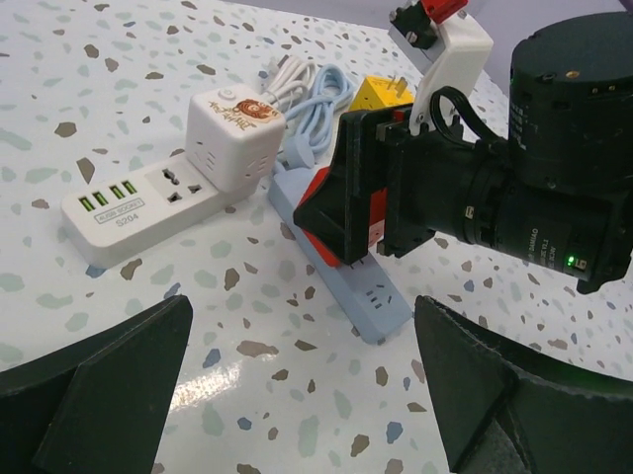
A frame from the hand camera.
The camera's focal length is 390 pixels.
Q: Compared to the spot at (471, 362), how much farther from the lens is the adapter at (377, 206)? No need to be exact.
A: That's about 183 mm.
Q: Identify whichever of the spot at (553, 339) and the spot at (335, 368) lies farther from the camera.
A: I'd go with the spot at (553, 339).
Q: How far from the adapter at (377, 206) is the spot at (194, 198)? No need to be exact.
A: About 142 mm.
Q: Quick one: depth of the light blue power strip at (368, 296)? No need to be exact.
A: The depth is 322 mm.
Q: Compute the depth of the spot at (607, 196) in camera coordinates. No need to be exact.
A: Somewhere near 164 mm.
Q: Compute the depth of the spot at (194, 198) in camera coordinates. No need to be exact.
A: Somewhere near 301 mm.
